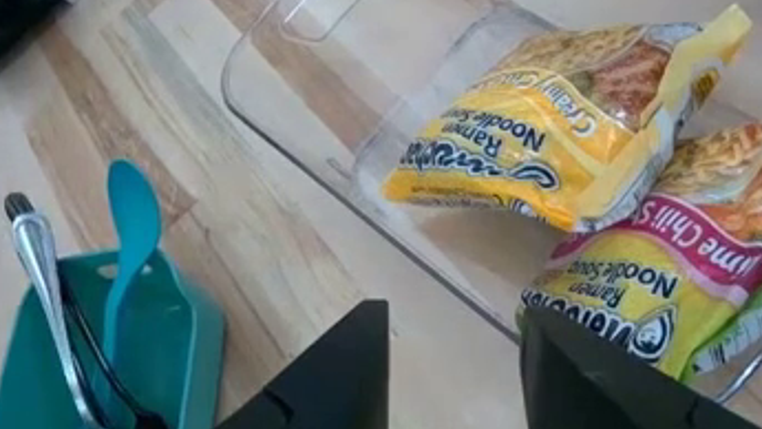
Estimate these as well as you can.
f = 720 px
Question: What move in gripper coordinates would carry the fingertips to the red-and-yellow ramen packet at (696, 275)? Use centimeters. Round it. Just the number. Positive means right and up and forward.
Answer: (9, -4, 11)

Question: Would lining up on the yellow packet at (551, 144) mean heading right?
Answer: Yep

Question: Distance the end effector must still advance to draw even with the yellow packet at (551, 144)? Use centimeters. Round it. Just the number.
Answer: 17

